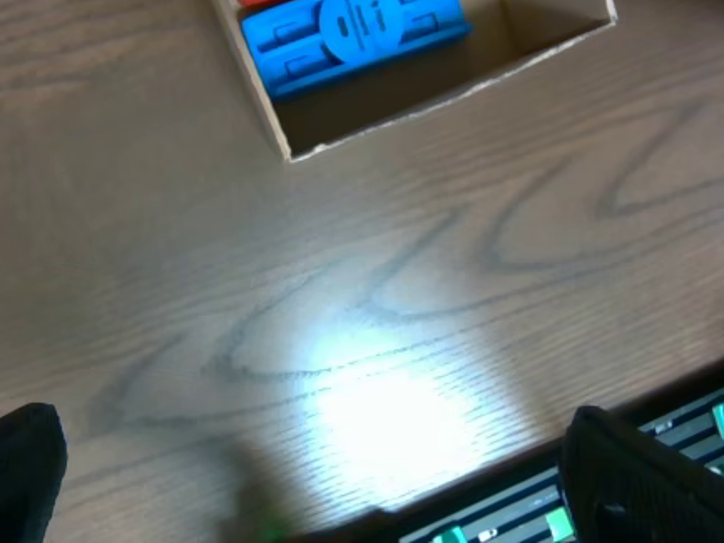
[request] Please give the horizontal and the vertical move that line up the jaws with the blue magnetic whiteboard duster near x=380, y=17. Use cm.
[reply] right 5, up 5
[request] 70 cm forward along the gripper axis — would that still leave it short of the blue magnetic whiteboard duster near x=380, y=17?
[reply] no
